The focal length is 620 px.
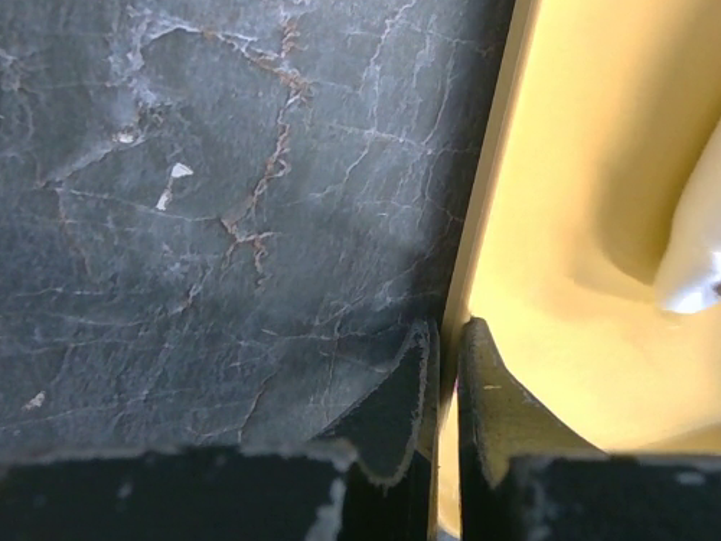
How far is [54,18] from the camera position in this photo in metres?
0.10

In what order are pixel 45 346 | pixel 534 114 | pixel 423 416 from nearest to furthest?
pixel 423 416
pixel 45 346
pixel 534 114

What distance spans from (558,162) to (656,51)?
0.04 m

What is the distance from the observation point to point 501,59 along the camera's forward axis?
0.13 meters

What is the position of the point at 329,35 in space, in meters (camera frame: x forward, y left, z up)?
(0.114, 0.005, 0.043)

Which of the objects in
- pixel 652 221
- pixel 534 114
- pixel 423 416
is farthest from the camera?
pixel 652 221

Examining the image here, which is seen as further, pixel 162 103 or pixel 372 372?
pixel 372 372

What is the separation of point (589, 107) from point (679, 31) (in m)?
0.04

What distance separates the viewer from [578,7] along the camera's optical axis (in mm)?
135

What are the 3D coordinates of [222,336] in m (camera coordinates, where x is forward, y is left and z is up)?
(0.129, 0.027, -0.013)

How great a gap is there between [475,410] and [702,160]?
119mm

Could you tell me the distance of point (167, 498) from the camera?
3.4cm

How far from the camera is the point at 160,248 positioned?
11.7cm

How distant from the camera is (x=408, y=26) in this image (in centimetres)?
12.0

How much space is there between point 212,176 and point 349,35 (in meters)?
0.04

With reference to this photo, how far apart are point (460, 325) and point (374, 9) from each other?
68mm

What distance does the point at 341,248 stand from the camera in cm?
13.3

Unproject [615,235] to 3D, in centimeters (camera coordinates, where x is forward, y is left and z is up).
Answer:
(16.6, -7.1, 1.0)

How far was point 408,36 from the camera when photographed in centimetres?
12.1

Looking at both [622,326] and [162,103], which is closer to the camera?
[162,103]

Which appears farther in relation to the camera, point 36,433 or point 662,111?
point 662,111

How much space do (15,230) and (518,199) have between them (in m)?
0.10

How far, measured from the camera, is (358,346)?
0.14 m
